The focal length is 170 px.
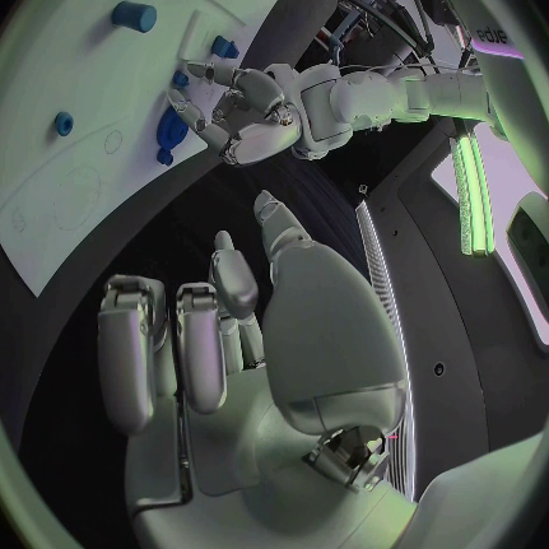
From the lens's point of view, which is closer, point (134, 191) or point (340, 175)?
point (134, 191)

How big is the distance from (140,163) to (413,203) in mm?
2631

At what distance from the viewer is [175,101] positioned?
0.134 m

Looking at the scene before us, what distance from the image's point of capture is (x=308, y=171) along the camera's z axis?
213.3cm

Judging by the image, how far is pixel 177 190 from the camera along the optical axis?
0.353 m

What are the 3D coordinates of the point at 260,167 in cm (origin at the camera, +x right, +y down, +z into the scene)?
(-10.6, -65.9, 121.2)

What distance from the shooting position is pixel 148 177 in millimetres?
211

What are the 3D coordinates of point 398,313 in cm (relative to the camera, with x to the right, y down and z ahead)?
(122.0, 32.0, 142.4)

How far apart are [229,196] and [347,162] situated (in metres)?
2.448

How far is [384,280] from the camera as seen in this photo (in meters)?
1.772

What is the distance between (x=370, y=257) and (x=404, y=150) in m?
1.780

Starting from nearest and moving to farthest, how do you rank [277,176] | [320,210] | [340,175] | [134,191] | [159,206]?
[134,191] < [159,206] < [277,176] < [320,210] < [340,175]

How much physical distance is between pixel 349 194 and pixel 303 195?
1.569m

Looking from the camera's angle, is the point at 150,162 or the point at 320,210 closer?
the point at 150,162

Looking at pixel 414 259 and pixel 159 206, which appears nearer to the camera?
pixel 159 206

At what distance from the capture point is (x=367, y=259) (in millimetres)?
2180

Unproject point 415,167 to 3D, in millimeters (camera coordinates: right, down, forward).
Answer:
(2157, -1276, 1876)

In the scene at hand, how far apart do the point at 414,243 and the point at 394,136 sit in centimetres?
172.7

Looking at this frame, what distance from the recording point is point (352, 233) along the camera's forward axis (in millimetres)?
2241

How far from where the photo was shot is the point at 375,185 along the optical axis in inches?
99.54

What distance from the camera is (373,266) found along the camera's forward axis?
200.9cm

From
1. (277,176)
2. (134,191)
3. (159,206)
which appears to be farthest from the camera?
(277,176)

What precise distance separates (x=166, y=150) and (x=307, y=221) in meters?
1.280
